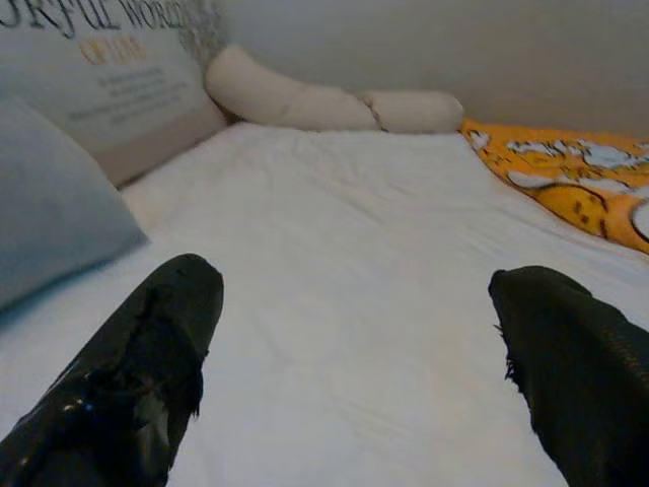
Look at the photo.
Looking through the camera, the spot at (470, 251) is about 56.7 centimeters away.
Of the spot at (501, 303) and the spot at (63, 136), nearest the camera position is the spot at (501, 303).
Measured from the camera, the spot at (538, 281) is 8.7 centimeters away.
Seen from the camera, the spot at (286, 213) lies at a depth of 64.6 centimeters.
The estimated depth of the spot at (377, 210) from the camera is 67.5 centimeters.
The distance separating the spot at (538, 281) and the spot at (501, 303) is roughly 1.4 centimeters.
